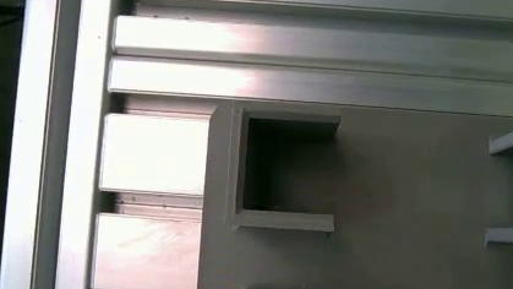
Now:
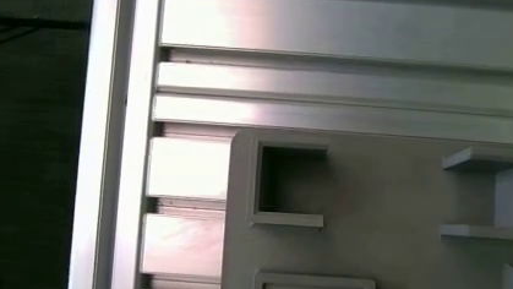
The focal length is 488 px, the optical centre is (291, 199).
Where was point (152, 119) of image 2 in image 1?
[108, 89]
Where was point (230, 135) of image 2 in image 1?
[209, 111]
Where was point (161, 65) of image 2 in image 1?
[119, 20]
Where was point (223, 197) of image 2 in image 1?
[200, 192]
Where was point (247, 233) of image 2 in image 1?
[231, 239]
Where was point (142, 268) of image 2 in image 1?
[94, 285]
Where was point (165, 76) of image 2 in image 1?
[126, 35]
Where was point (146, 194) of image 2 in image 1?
[100, 187]
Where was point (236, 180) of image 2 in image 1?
[216, 168]
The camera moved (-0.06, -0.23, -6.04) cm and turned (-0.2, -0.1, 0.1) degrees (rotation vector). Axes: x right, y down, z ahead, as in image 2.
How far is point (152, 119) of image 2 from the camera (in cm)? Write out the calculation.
Same point in image 1: (108, 89)
Lens distortion: small
With the camera's turn undone = (108, 89) rotated by (0.2, 0.1, -0.1) degrees = (109, 88)
Disparity in x = 109 - 152 = -43 px
Pixels from centre = 109 - 291 = -182 px
Depth = (focal length × move right - pixels from centre × move ahead) / disparity = (488 × (-0.06) - (-182) × (-6.04)) / (-43) = (-29.28 - 1099.28) / (-43) = -1128.56 / (-43) = 26.2 cm
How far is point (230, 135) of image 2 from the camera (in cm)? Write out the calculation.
Same point in image 1: (209, 111)
Lens distortion: small
With the camera's turn undone = (209, 111) rotated by (0.2, 0.1, -0.1) degrees = (210, 109)
Disparity in y = 109 - 135 = -26 px
Pixels from centre = 109 - 199 = -90 px
Depth = (focal length × move down - pixels from centre × move ahead) / disparity = (488 × (-0.23) - (-90) × (-6.04)) / (-26) = (-112.24 - 543.6) / (-26) = -655.84 / (-26) = 25.2 cm
